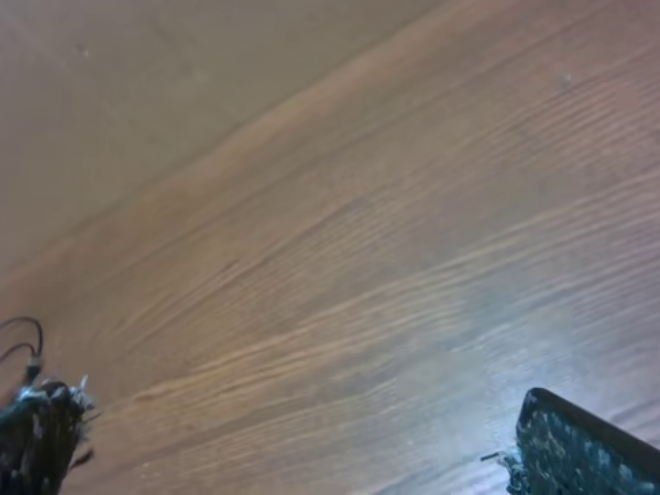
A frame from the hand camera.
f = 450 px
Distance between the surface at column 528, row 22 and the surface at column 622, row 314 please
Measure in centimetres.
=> 36.3 centimetres
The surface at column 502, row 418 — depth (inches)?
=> 13.2 inches
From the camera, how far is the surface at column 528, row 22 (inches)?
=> 20.7 inches
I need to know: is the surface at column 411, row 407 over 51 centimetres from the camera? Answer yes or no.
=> no
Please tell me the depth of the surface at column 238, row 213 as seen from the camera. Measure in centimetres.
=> 59.2 centimetres
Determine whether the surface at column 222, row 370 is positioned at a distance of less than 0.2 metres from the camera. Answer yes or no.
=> no
